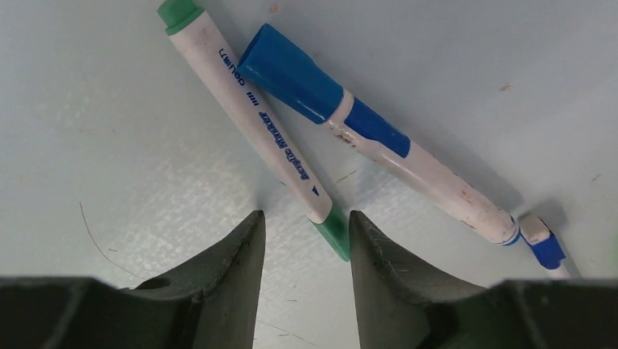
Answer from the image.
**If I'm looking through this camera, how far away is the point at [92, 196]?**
5.5 in

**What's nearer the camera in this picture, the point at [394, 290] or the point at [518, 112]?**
the point at [394, 290]

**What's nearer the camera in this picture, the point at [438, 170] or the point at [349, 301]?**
the point at [438, 170]

